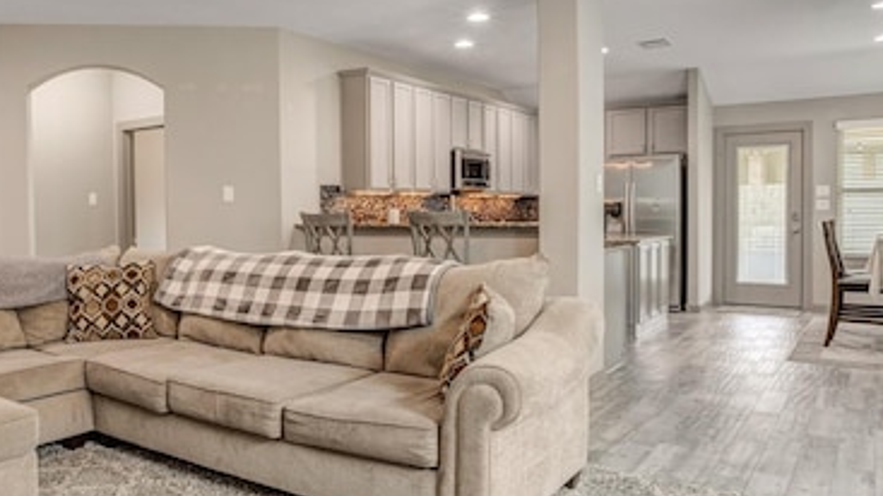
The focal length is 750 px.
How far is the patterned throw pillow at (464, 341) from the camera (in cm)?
262.9
